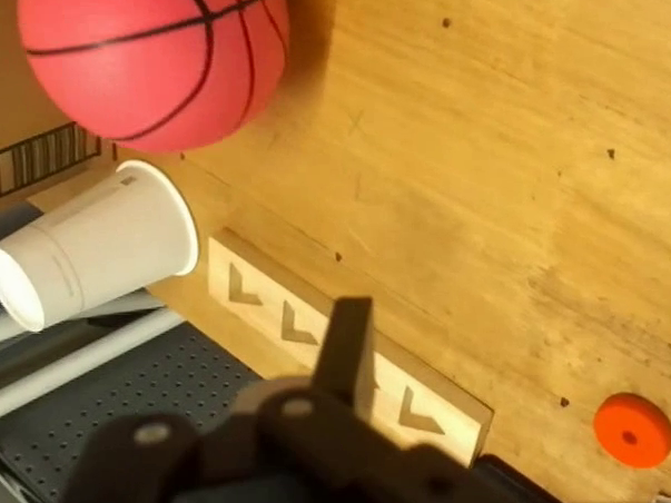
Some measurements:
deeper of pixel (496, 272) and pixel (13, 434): pixel (13, 434)
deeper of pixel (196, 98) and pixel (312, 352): pixel (312, 352)
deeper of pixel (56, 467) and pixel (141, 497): pixel (56, 467)
